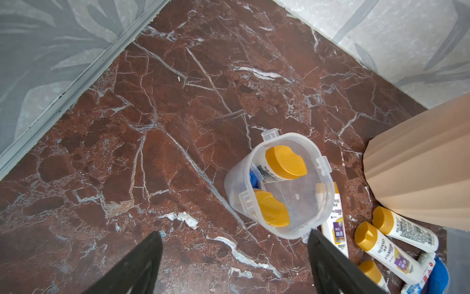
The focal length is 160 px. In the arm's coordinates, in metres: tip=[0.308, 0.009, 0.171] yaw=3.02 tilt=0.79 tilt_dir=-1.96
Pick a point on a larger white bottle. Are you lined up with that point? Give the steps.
Larger white bottle: pixel (371, 240)
Where the gripper would land if it went straight down: (206, 214)
Offset right in the image ~ 0.270 m
Offset up in the image ~ -0.044 m
Image right, in the arm's axes = (cos(yaw), sin(yaw)) = (cos(3.02), sin(3.02)) = (-0.993, 0.121)
Image up, in the arm's axes = (-sin(yaw), cos(yaw)) = (-0.121, -0.993)
Move = offset right * image right + offset up * image up = 0.270 * (-0.993, 0.121) + (-0.044) * (-0.121, -0.993) = (-0.263, 0.076) m
New position = tip + move = (0.308, 0.009) + (-0.263, 0.076) = (0.045, 0.085) m
Length of the move = sqrt((-0.263)**2 + 0.076**2) = 0.274 m
Lined up (within 0.02 m)? 0.274 >= 0.02, so no
